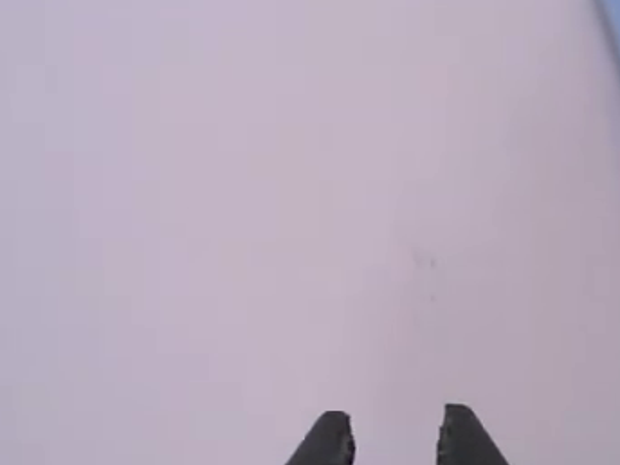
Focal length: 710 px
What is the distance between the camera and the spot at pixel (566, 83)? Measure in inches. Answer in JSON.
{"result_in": 11.8}
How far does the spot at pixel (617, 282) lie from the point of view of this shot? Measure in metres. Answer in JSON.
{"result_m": 0.237}
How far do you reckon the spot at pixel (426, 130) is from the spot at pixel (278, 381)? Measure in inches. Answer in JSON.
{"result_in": 4.8}
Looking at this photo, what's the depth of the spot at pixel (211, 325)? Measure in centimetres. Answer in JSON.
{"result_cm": 24.7}
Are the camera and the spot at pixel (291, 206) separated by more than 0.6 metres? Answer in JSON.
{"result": false}
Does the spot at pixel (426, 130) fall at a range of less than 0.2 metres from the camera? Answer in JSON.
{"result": false}
